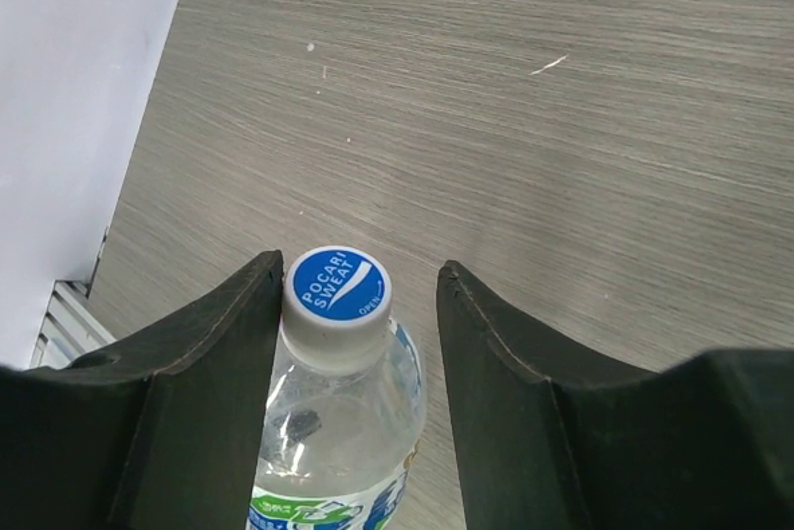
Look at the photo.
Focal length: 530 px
Query: Which is safer from a crop that removes the bottom part of the photo, the bottle seen at (345, 403) or the white cap seen at (335, 309)?
Result: the white cap
Query: Rejecting the object shown higher in the frame, which of the white cap seen at (335, 309) or the bottle seen at (345, 403) would be chosen?
Result: the bottle
